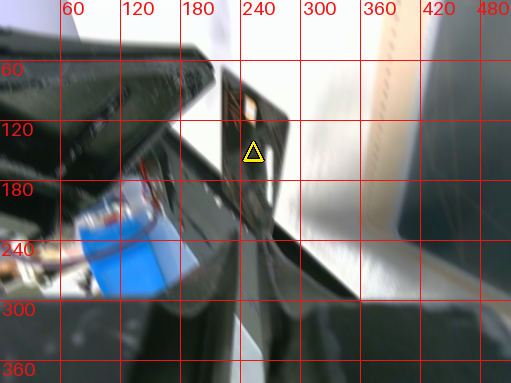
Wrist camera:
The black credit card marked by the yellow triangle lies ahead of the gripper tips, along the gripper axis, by thirty-seven millimetres.
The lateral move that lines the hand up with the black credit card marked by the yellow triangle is three millimetres right.
